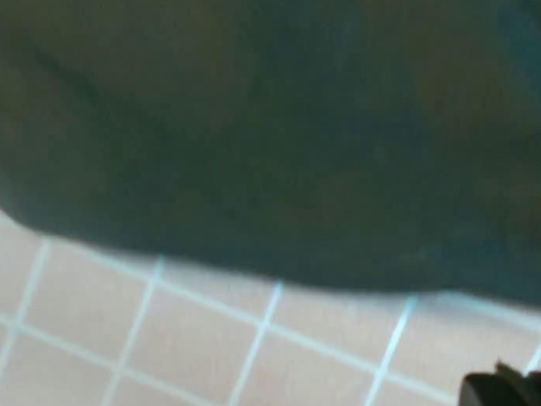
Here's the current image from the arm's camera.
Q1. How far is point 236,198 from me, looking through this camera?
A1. 26.8 centimetres.

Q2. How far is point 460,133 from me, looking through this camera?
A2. 25.8 centimetres.

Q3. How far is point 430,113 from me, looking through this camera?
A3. 26.1 centimetres.

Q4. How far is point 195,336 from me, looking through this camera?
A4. 27.2 centimetres.

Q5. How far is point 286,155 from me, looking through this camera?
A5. 26.7 centimetres.

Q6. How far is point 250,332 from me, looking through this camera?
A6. 26.9 centimetres.

